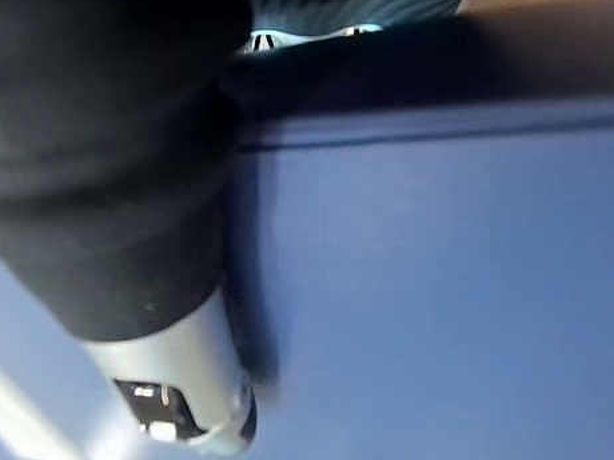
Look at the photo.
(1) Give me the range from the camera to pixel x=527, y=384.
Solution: Pixel x=527, y=384 sits about 3.2 inches away.
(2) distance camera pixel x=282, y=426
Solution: It's 4.2 inches away.
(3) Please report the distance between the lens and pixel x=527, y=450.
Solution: Approximately 3.5 inches.
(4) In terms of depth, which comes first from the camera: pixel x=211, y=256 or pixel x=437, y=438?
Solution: Pixel x=211, y=256, it seems.
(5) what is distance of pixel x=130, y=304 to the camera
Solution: About 2.7 inches from the camera.
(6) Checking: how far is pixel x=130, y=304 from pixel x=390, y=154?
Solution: ~2.0 inches
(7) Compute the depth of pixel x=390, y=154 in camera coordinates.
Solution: 2.6 inches or so.
